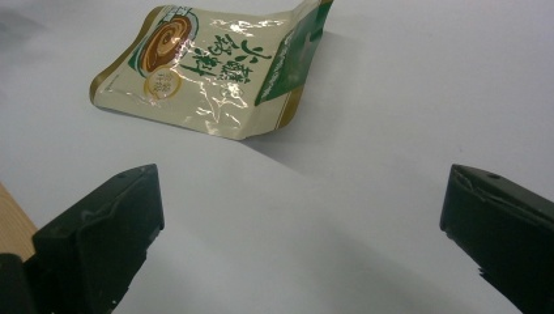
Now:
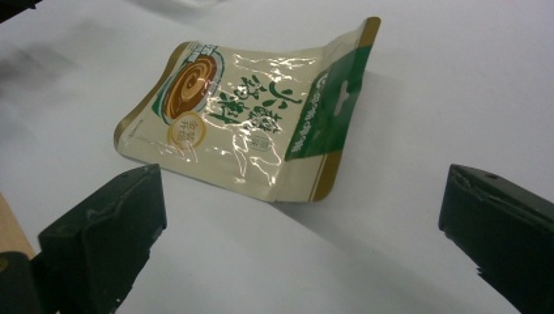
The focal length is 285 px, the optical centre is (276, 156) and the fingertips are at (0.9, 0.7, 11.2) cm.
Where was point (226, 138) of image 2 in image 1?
[201, 88]
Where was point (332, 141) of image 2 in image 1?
[296, 80]
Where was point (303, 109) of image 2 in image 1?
[272, 63]
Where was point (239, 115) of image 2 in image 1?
[213, 68]
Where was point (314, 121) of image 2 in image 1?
[281, 70]
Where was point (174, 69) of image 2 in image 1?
[150, 29]
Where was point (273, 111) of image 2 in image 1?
[245, 65]
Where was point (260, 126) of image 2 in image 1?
[232, 77]
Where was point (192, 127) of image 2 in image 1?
[168, 79]
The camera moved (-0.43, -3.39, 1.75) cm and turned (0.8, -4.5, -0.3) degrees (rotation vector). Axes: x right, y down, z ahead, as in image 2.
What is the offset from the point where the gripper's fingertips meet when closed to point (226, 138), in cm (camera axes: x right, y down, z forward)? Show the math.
Same point in image 1: (201, 88)
Lens distortion: small
Without the rotation = (201, 88) rotated by (-0.8, 4.5, 0.3) degrees = (225, 93)
Parallax in y = 93 - 138 = -45 px
Pixels from centre = 93 - 156 = -63 px
Depth = (focal length * move down - pixels from centre * move ahead) / parallax = (285 * (-3.39) - (-63) * 1.75) / (-45) = (-966.15 - (-110.25)) / (-45) = -855.9 / (-45) = 19.0 cm
Right of the camera = (x - centre x) * depth / focal length = (226 - 276) * 19.0 / 285 = -3.3 cm
Down from the camera = (y - centre y) * depth / focal length = (138 - 156) * 19.0 / 285 = -1.2 cm
From the fingertips = (right, down, depth) - fingertips = (-3.3, -1.2, 19.0) - (0.9, 0.7, 11.2) = (-4.2, -1.9, 7.8) cm
If I closed now, would that point be between the fingertips? no
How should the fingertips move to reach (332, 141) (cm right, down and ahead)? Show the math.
Same point in image 1: (296, 80)
Lens distortion: small
Without the rotation = (296, 80) rotated by (-0.8, 4.5, 0.3) degrees = (319, 84)
Parallax in y = 84 - 141 = -57 px
Pixels from centre = 84 - 156 = -72 px
Depth = (focal length * move down - pixels from centre * move ahead) / parallax = (285 * (-3.39) - (-72) * 1.75) / (-57) = (-966.15 - (-126)) / (-57) = -840.15 / (-57) = 14.7 cm
Right of the camera = (x - centre x) * depth / focal length = (332 - 276) * 14.7 / 285 = 2.9 cm
Down from the camera = (y - centre y) * depth / focal length = (141 - 156) * 14.7 / 285 = -0.8 cm
From the fingertips = (right, down, depth) - fingertips = (2.9, -0.8, 14.7) - (0.9, 0.7, 11.2) = (2.0, -1.5, 3.5) cm
If I closed now, would that point be between the fingertips? no
